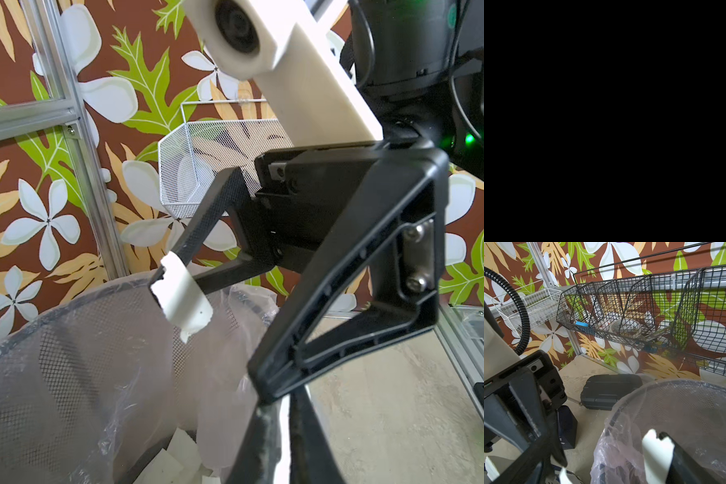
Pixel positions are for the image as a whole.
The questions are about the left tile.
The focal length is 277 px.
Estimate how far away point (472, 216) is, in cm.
55.7
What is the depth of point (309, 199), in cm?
13.7
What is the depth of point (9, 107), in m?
0.373
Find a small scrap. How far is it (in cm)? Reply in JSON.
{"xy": [181, 300], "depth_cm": 13.3}
